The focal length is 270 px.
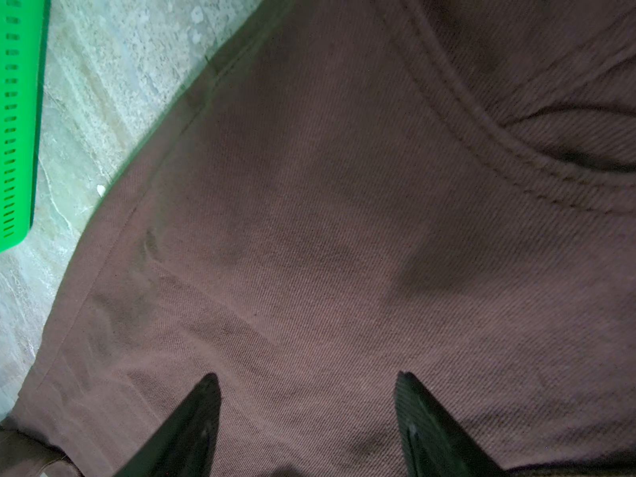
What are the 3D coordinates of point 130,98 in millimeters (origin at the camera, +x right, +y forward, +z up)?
(-101, 138, 70)

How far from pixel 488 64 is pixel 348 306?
0.335ft

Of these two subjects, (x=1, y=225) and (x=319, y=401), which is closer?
(x=319, y=401)

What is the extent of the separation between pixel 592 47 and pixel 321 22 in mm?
82

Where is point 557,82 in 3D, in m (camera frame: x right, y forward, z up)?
(0.072, 0.083, 0.044)

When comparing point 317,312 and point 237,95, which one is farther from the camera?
point 317,312

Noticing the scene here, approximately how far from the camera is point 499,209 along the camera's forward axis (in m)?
0.099

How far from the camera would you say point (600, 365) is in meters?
0.103

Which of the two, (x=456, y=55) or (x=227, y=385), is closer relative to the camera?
(x=456, y=55)

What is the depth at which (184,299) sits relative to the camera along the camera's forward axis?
0.171 m

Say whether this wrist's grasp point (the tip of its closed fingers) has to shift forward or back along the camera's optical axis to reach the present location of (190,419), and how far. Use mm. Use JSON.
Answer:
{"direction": "back", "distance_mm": 23}

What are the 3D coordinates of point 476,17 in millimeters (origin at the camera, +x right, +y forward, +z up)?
(48, 84, 64)

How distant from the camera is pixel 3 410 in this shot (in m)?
0.421

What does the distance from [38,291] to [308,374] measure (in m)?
0.279

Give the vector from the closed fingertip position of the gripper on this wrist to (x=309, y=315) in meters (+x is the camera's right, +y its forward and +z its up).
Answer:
(0.000, 0.046, 0.011)

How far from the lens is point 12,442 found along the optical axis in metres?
0.415

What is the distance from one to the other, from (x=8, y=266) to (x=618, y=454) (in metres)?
0.445

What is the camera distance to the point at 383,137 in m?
0.103

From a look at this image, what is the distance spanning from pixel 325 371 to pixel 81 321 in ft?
0.767

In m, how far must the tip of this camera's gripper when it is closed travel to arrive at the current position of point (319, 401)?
0.074

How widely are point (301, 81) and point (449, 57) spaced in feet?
0.174

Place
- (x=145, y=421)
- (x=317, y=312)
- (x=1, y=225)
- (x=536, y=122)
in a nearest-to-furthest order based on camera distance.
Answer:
1. (x=536, y=122)
2. (x=317, y=312)
3. (x=1, y=225)
4. (x=145, y=421)

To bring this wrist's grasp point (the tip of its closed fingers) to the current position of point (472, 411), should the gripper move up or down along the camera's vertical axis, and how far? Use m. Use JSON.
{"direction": "down", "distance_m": 0.025}

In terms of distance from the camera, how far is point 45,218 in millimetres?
201

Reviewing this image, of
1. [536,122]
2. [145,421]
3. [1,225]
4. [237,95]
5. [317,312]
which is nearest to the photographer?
[536,122]

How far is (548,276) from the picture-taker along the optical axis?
10.0 centimetres

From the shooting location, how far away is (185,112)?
129 millimetres
